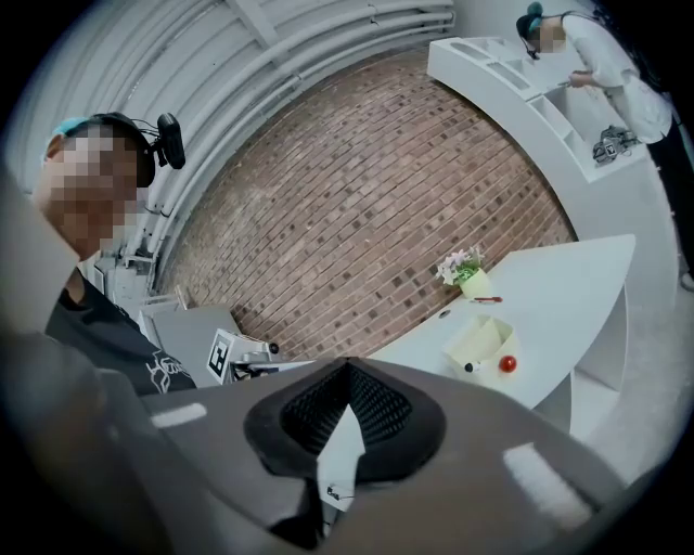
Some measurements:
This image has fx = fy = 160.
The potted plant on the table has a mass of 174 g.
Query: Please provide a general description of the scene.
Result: A wide, fisheye view shows a room with white furniture and two people wearing headgear, one at the left in a dark shirt and the other at the upper right. A pale table holds a potted plant with light-coloured flowers, a pale yellow container and a small round red object. The dark parts of a gripper or similar device fill the lower foreground.
Query: Work out how far the surface at (216, 278) is from the camera's viewpoint. I need it in inches.
Result: 39.5 inches.
Query: Is the surface at (370, 165) farther from the camera than the holder located at (477, 343)? Yes or no?
Result: Yes.
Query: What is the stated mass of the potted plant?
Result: 174 g
Query: i need the depth for the surface at (347, 183)
I need it in inches.
Result: 30.6 inches.
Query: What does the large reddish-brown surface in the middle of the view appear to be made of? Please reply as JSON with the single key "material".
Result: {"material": "brick"}
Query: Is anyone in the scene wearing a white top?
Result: Yes, one person is.
